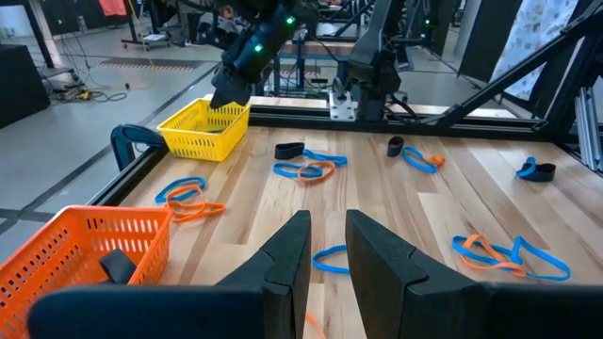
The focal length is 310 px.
Should a planner that only sees the left half of the picture be able to grasp the yellow basket at 200,135?
Answer: Yes
If you had to point to where the orange basket at 53,264 isn't, would you point right or left of centre?
Answer: Right
